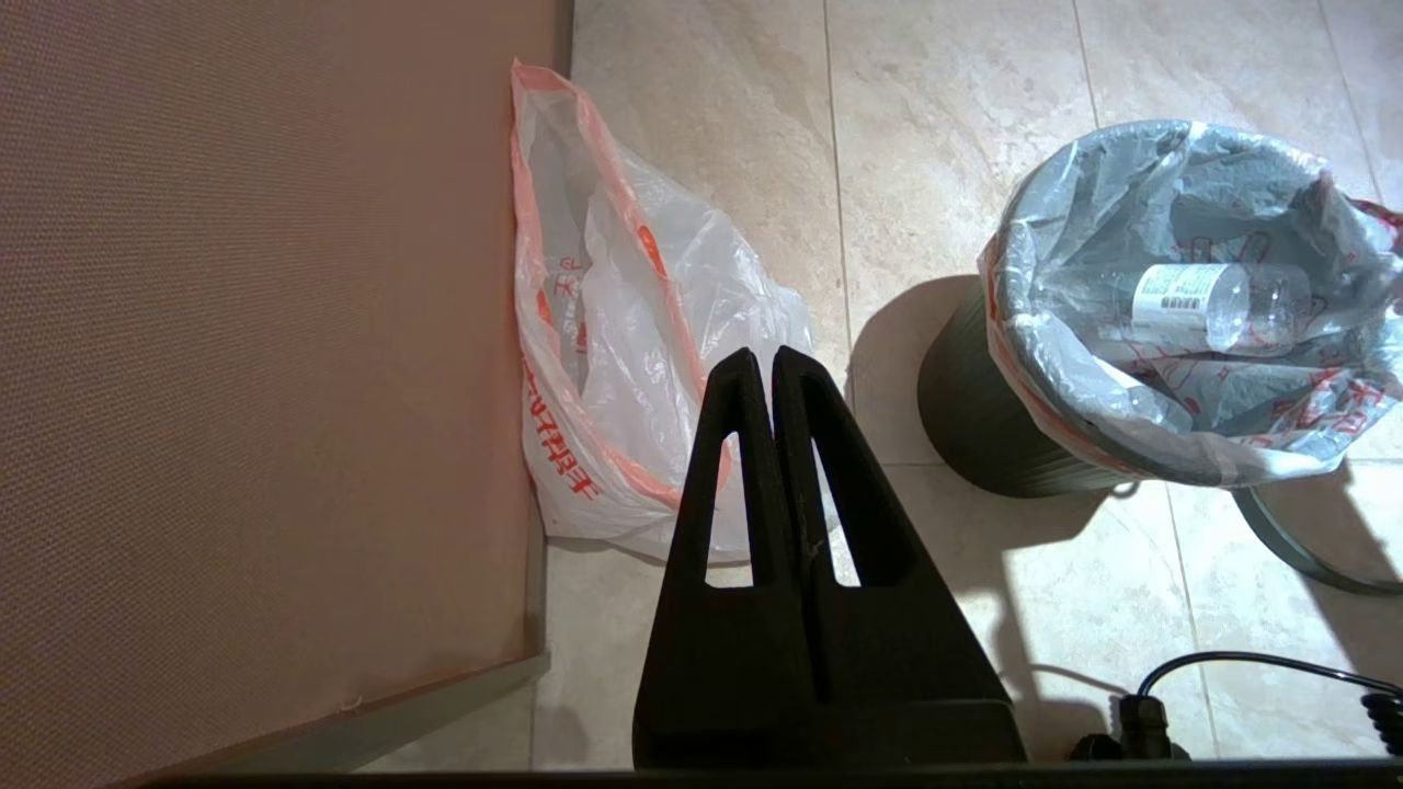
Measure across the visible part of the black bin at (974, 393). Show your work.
True size ≈ 17.7 cm
Edge pixels: (934, 339), (1050, 495)
Apparent size = √((1050 - 934)² + (495 - 339)²) = 194 px
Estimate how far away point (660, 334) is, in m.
0.579
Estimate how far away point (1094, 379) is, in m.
0.438
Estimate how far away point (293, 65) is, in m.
0.250
